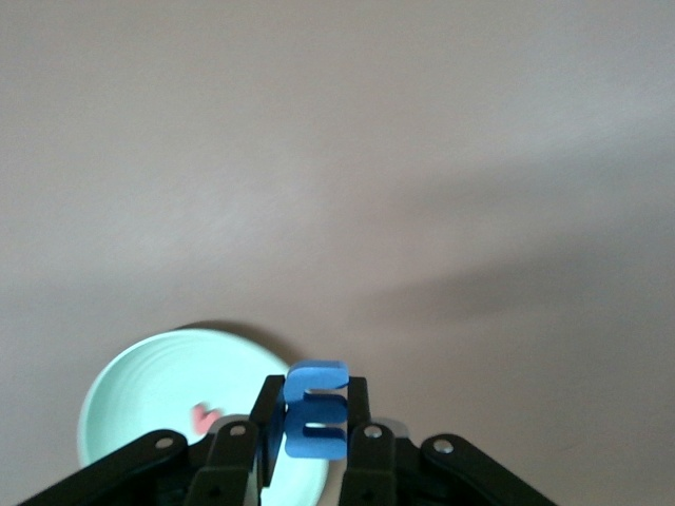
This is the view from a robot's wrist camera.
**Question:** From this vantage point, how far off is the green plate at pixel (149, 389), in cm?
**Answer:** About 34.1 centimeters

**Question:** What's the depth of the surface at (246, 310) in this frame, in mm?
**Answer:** About 333 millimeters

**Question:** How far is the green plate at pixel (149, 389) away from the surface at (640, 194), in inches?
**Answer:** About 16.4 inches

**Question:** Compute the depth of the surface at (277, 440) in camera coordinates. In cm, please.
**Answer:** About 14.4 centimeters

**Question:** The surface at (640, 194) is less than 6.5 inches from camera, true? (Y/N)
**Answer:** N

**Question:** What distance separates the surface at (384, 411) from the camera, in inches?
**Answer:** About 13.3 inches

